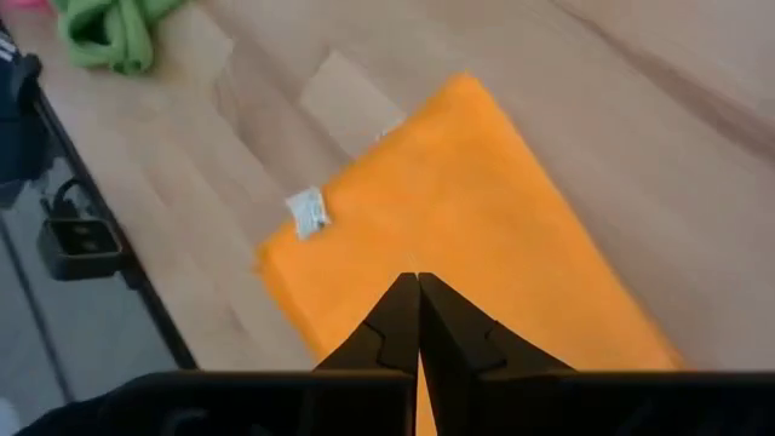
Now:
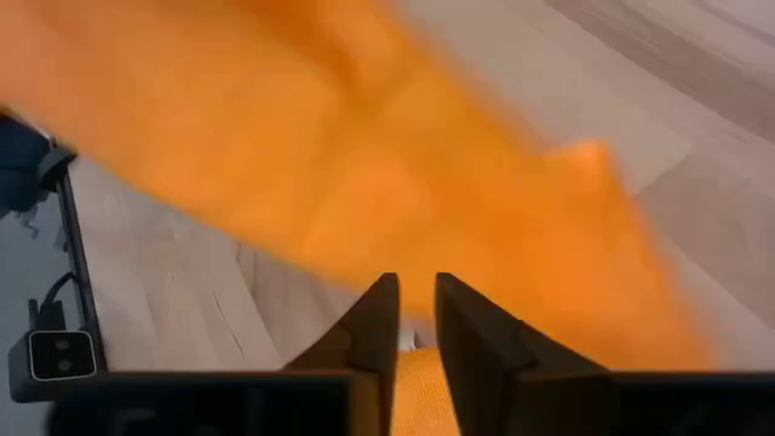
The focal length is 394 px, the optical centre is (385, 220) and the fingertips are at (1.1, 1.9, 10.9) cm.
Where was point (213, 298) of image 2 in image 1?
[207, 155]
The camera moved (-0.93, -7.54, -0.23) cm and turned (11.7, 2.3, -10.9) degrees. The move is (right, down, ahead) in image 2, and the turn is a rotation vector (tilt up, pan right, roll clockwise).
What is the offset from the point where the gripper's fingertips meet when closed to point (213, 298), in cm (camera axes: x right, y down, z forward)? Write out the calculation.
Match in image 1: (207, 155)
Lens distortion: small
Corrected for the turn = (207, 155) rotated by (-11.7, -2.3, 10.9) degrees = (200, 201)
Parallax in y = 201 - 298 = -97 px
Pixels from centre = 201 - 220 = -19 px
Depth = (focal length * move down - pixels from centre * move ahead) / parallax = (394 * (-7.54) - (-19) * (-0.23)) / (-97) = (-2970.76 - 4.37) / (-97) = -2975.13 / (-97) = 30.7 cm
Right of the camera = (x - centre x) * depth / focal length = (213 - 385) * 30.7 / 394 = -13.4 cm
Down from the camera = (y - centre y) * depth / focal length = (298 - 220) * 30.7 / 394 = 6.1 cm
From the fingertips = (right, down, depth) - fingertips = (-13.4, 6.1, 30.7) - (1.1, 1.9, 10.9) = (-14.5, 4.2, 19.8) cm
Between the fingers? no
